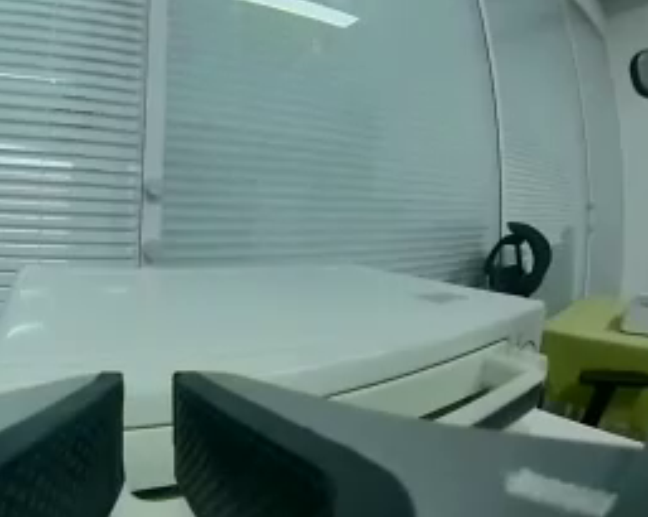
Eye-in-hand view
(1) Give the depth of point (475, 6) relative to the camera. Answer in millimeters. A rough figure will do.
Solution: 1153 millimetres.
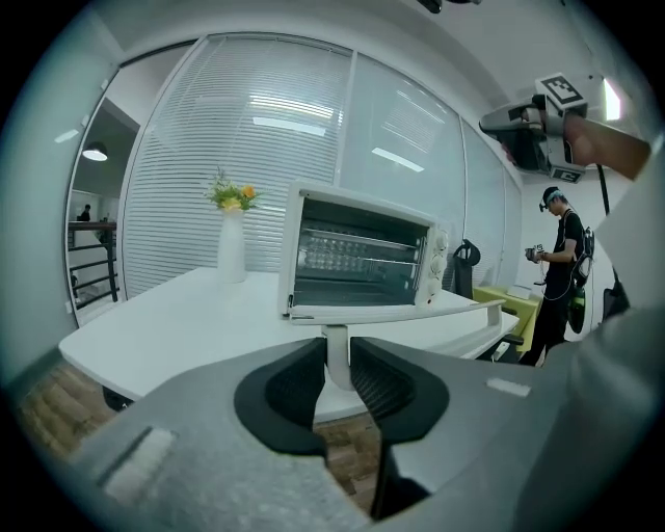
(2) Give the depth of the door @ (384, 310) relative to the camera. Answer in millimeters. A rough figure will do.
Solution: 357 millimetres.
